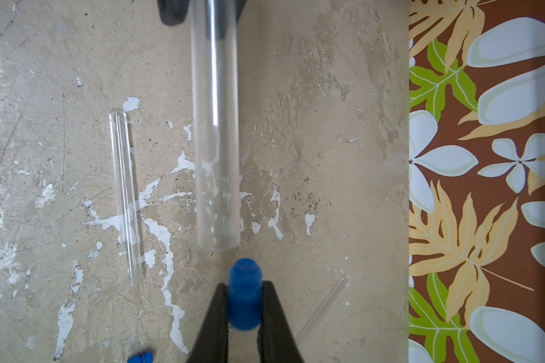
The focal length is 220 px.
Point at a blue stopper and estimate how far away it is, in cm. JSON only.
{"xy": [245, 272], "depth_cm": 8.5}
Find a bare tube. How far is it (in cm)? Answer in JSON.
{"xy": [120, 150], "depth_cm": 20.2}
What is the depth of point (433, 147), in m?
0.493
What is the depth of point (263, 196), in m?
0.285
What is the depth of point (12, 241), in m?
0.165
